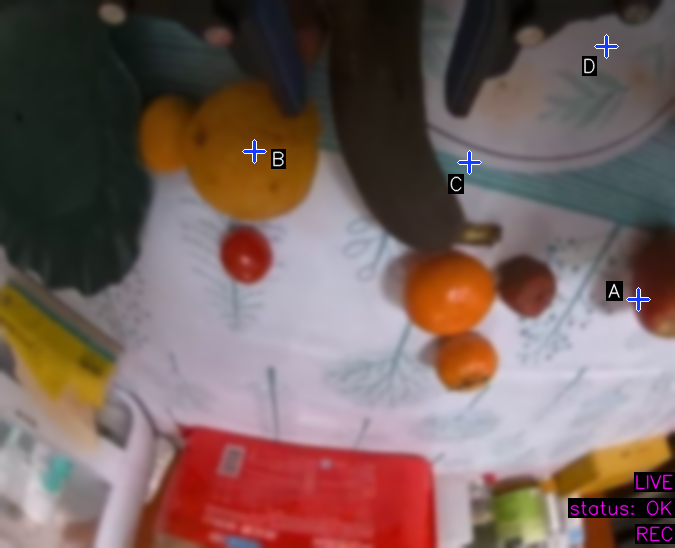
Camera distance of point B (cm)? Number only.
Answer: 11.5
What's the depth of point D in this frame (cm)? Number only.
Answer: 10.5
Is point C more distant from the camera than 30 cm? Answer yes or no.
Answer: No
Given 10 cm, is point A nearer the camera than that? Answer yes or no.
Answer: No
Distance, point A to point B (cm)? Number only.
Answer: 21.0
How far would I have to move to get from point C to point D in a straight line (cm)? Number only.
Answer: 8.5
